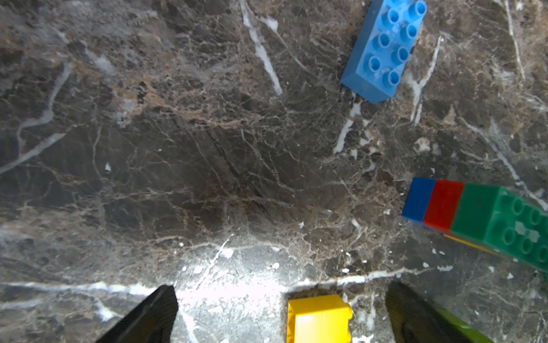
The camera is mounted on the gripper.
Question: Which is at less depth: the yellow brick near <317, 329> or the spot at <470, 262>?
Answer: Going with the yellow brick near <317, 329>.

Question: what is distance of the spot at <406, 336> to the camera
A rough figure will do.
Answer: Roughly 8 cm.

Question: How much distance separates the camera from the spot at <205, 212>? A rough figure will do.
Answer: Looks like 14 cm.

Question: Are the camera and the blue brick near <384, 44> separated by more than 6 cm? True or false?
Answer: true

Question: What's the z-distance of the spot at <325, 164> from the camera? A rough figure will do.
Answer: The camera is 15 cm from the spot at <325, 164>.

